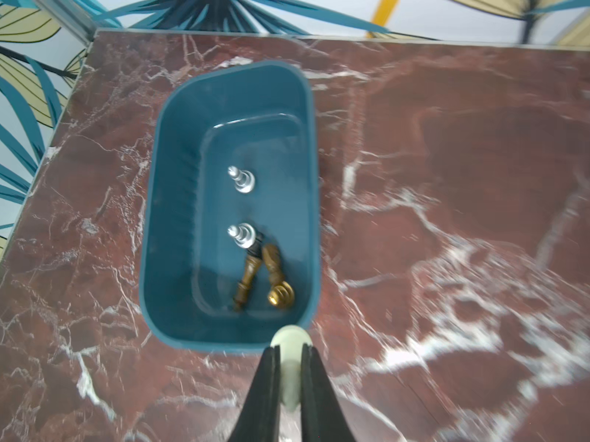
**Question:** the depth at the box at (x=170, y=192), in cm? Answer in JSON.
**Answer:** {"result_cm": 26.0}

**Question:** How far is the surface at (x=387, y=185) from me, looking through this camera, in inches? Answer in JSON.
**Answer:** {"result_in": 10.2}

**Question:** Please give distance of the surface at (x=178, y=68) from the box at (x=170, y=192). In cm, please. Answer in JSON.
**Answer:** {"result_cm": 20.4}

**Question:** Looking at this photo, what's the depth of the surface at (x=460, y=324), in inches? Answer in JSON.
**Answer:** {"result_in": 8.8}

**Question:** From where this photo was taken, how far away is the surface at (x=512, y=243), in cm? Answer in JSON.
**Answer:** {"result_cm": 22.7}

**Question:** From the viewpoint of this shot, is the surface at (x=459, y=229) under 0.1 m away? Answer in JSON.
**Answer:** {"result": false}

